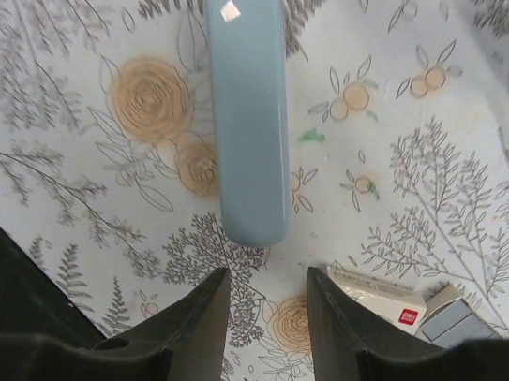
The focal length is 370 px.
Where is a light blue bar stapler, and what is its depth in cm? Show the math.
Location: (247, 42)
Edge pixels: (214, 124), (286, 120)
Span in the image = √((286 - 214)² + (124 - 120)²) = 72 px
Physical span ≈ 2.6 cm
Distance from the camera = focal length × physical span / span in the image = 370 × 2.6 / 72 = 13.4 cm
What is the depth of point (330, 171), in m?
0.185
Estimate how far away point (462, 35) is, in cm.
16.2
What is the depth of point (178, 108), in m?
0.177
